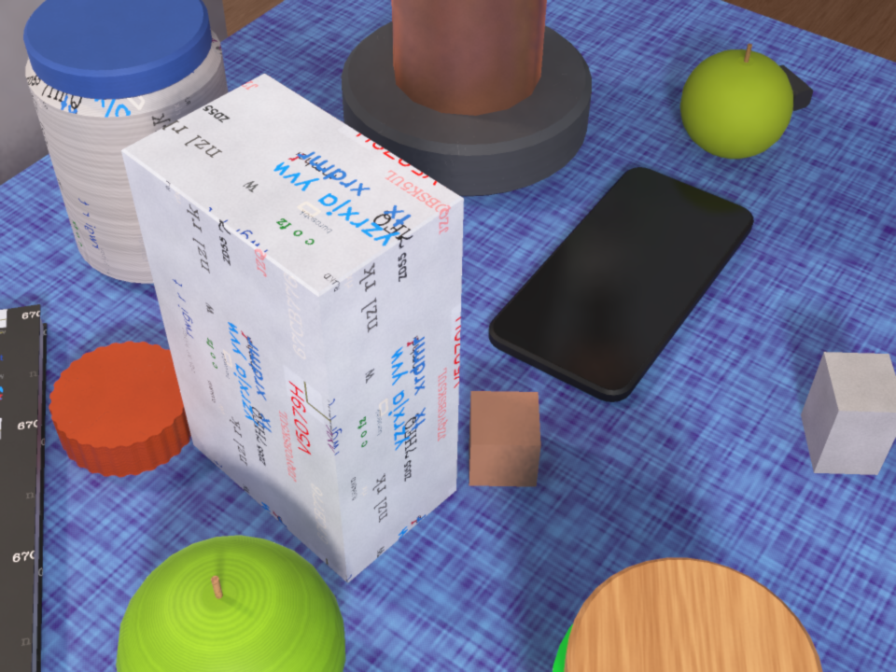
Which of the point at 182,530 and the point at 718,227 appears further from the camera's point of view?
the point at 718,227

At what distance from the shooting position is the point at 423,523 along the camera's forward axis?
1.602ft

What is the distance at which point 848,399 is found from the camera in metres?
0.481

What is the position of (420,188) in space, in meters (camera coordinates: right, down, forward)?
(-0.009, -0.048, 0.382)

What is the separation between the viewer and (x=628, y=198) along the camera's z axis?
61.9 cm

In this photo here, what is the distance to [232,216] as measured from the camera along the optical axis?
37.1 centimetres

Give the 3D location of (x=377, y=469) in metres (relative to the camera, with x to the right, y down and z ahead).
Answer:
(-0.026, 0.050, 0.435)

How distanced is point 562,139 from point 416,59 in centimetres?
8.9

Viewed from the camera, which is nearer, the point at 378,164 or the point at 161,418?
the point at 378,164

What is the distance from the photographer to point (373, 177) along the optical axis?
38.5 centimetres

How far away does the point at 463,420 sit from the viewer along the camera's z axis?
0.526 m

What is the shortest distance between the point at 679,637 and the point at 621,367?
221 mm

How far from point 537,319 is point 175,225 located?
8.38 inches

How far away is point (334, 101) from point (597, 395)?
0.871ft

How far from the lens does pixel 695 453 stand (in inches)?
20.26

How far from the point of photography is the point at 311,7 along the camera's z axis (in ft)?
2.490
